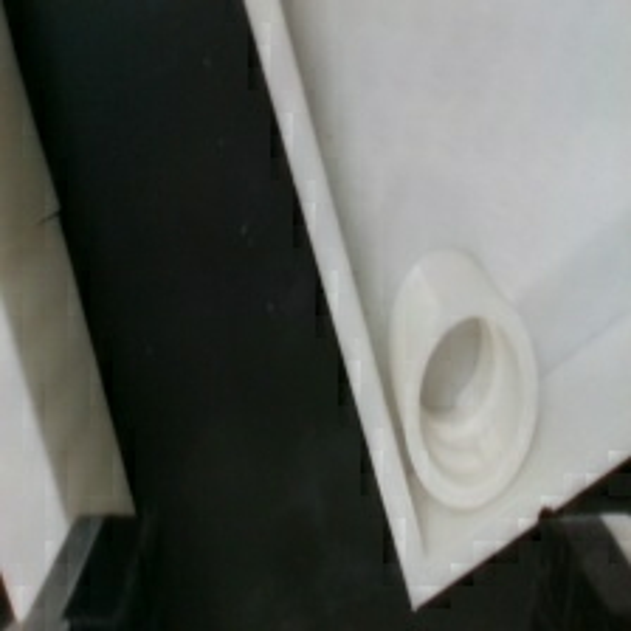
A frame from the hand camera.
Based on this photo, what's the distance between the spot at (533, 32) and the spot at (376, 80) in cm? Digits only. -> 4.2
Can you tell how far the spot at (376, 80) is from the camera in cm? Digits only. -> 11.9
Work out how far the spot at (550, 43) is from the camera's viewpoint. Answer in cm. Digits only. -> 11.8
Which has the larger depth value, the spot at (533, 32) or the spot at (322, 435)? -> spot at (322, 435)
